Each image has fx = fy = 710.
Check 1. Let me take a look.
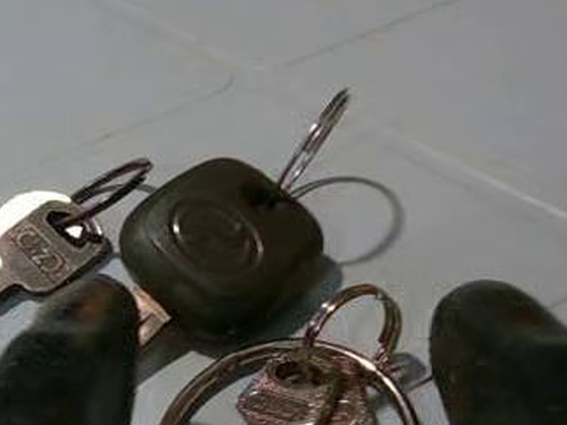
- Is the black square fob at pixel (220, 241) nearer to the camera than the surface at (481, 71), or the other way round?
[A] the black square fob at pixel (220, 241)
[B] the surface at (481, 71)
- [A]
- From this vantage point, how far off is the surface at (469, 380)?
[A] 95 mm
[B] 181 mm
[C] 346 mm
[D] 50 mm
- [A]
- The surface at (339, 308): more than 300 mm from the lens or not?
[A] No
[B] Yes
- [A]
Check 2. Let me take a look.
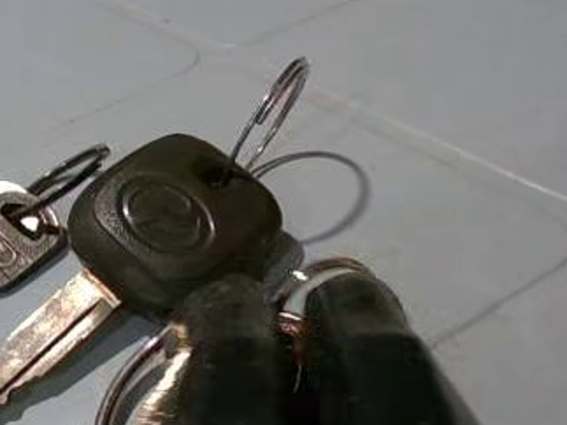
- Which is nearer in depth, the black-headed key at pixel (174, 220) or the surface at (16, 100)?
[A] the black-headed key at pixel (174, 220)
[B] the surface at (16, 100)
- [A]
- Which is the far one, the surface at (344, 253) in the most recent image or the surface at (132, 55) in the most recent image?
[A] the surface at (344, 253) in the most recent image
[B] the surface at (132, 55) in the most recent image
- [B]
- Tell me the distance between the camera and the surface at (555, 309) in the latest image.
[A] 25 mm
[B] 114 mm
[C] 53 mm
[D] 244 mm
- [B]
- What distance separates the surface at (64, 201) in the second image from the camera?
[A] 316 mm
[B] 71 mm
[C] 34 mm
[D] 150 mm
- [D]
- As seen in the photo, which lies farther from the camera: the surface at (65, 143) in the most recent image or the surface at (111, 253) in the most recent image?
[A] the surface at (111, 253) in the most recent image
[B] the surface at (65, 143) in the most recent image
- [B]
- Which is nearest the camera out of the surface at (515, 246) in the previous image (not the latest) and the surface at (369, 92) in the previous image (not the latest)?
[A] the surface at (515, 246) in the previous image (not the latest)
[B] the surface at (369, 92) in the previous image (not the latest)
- [A]
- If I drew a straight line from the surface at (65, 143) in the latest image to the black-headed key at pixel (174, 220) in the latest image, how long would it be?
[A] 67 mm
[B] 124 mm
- [A]
